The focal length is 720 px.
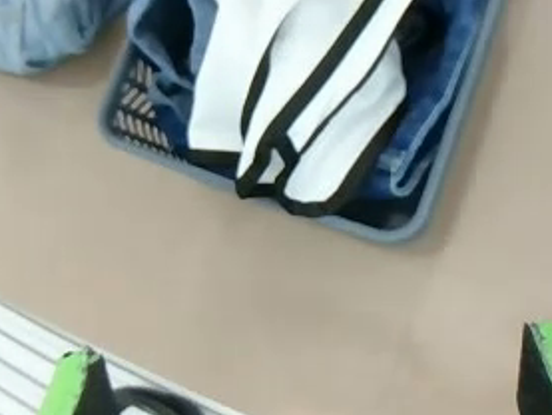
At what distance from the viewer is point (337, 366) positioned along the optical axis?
0.523 metres

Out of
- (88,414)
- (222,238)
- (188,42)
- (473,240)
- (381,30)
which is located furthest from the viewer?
(222,238)

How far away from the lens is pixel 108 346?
0.574 metres

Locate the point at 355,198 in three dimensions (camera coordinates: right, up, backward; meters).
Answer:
(0.047, 0.005, -0.424)

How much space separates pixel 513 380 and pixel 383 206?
0.545 feet

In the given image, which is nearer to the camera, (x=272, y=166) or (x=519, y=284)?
(x=272, y=166)

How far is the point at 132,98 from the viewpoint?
1.590 ft

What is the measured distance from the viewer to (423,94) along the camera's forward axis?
1.384ft

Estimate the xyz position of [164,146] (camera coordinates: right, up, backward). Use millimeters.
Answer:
(-84, 45, -537)

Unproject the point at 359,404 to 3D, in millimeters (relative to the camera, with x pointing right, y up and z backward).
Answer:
(59, -143, -514)

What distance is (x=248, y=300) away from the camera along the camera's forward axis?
0.548 meters

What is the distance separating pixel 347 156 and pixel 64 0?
29.8 centimetres

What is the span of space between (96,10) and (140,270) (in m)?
0.220

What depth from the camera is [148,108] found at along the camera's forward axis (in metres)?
0.504

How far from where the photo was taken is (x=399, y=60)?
433 mm

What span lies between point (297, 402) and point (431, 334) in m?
0.111

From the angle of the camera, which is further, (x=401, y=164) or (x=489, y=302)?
(x=489, y=302)

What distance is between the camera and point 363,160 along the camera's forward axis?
1.357ft

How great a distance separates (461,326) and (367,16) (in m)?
0.238

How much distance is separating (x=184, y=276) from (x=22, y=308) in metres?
0.156

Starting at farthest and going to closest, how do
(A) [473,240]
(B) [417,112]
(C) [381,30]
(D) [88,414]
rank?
(A) [473,240] → (B) [417,112] → (C) [381,30] → (D) [88,414]

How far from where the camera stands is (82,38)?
583mm

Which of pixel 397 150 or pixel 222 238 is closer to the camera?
pixel 397 150
